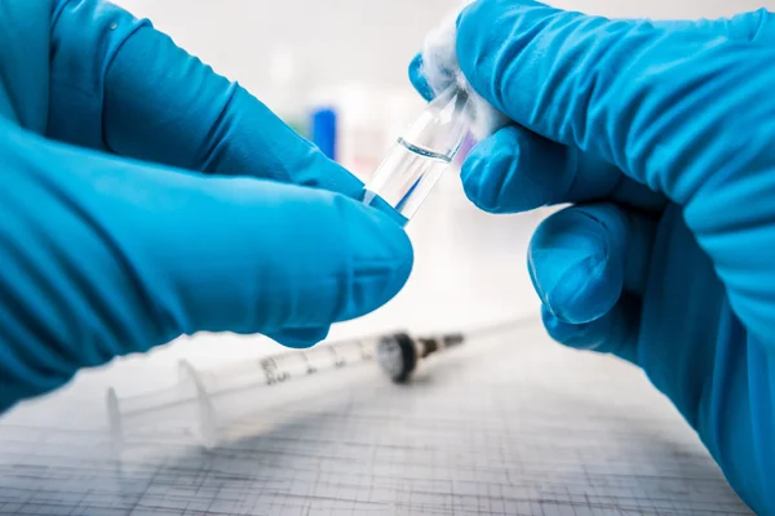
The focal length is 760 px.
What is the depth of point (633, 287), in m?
0.179
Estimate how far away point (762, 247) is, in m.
0.124
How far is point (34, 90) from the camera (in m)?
0.156
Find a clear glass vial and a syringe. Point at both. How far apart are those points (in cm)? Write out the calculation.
Clear glass vial: at (420, 156), depth ≈ 15.7 cm
Syringe: at (255, 383), depth ≈ 18.6 cm
Gap in the image plane ≈ 6.5 cm
Depth gap = 18.6 − 15.7 = 2.9 cm
Distance = √(gap in the image plane² + depth gap²) = √(6.5² + 2.9²) = 7.1 cm
